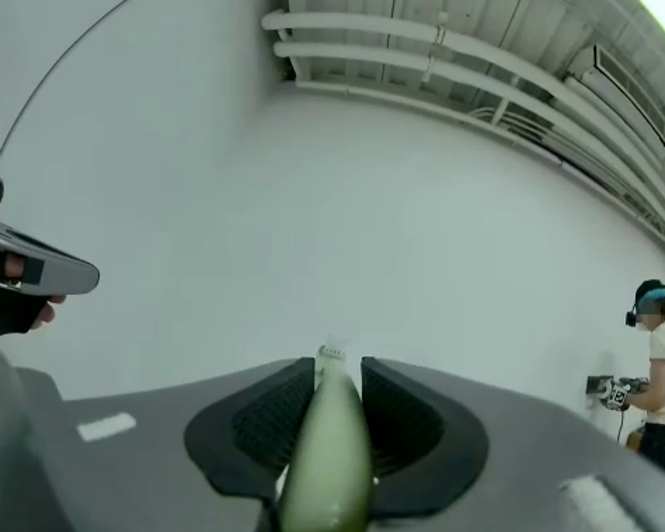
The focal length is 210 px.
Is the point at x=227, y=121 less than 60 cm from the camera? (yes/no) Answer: no
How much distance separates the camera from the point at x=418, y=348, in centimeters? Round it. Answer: 69 cm
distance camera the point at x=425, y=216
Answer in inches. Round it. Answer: 33 in
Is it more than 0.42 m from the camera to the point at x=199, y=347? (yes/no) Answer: yes
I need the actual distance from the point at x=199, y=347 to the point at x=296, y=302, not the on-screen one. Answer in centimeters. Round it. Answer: 41 cm
